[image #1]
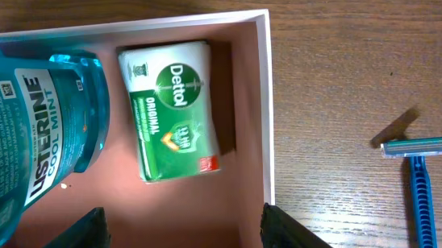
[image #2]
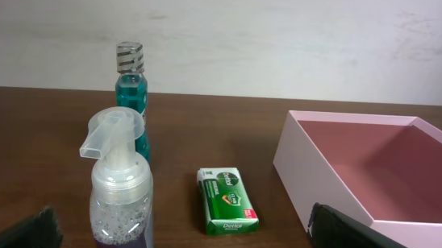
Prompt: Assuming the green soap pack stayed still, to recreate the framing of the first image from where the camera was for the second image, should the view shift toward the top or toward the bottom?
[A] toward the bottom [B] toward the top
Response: [A]

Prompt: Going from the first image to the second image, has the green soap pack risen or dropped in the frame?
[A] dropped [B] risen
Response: [A]

